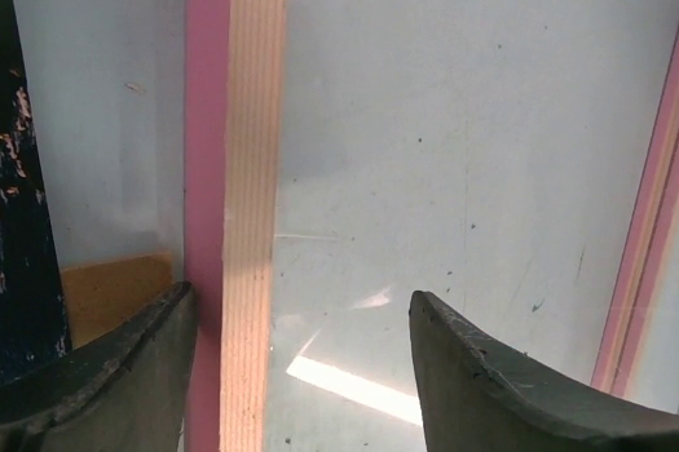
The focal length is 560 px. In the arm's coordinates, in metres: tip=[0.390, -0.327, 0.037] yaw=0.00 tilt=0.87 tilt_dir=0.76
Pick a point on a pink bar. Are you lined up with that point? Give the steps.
Pink bar: pixel (199, 103)
Spot straight below the gripper: (253, 276)
Offset right in the image ~ -0.020 m
Offset up in the image ~ 0.053 m
Image right, in the arm's axes = (cos(yaw), sin(yaw)) = (cos(0.00), sin(0.00)) = (1.000, 0.000)
Image up, in the arm's axes = (-sin(yaw), cos(yaw)) = (0.000, 1.000)
Move = offset right * image right + offset up * image up = -0.020 * (1.000, 0.000) + 0.053 * (0.000, 1.000) = (-0.020, 0.053) m
New position = tip + move = (0.390, -0.327) + (-0.020, 0.053) = (0.370, -0.274) m
Length of the move = sqrt((-0.020)**2 + 0.053**2) = 0.057 m
Lined up (within 0.02 m)? 0.057 >= 0.02, so no
